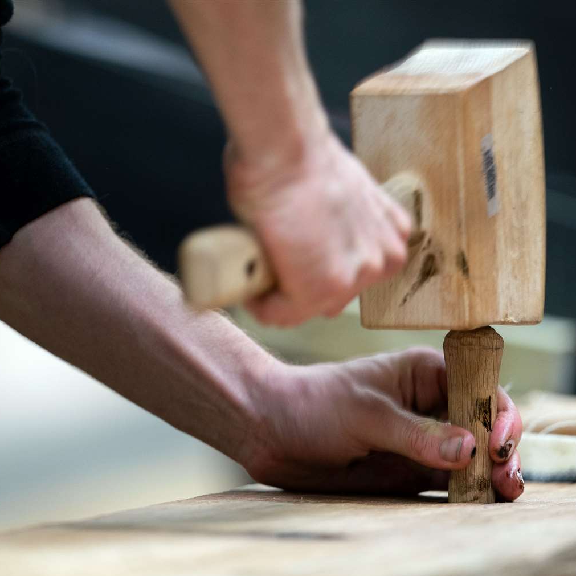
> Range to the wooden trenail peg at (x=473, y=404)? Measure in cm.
98.3 centimetres from the camera.
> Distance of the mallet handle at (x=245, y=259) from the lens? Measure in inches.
Its depth is about 31.2 inches.
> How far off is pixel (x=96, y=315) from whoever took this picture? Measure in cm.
101.9 centimetres.
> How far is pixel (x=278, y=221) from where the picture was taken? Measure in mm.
The camera is 806 millimetres from pixel (x=278, y=221).
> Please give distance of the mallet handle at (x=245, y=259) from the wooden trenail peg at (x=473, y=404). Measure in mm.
~241 millimetres
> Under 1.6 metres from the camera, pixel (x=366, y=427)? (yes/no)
Yes
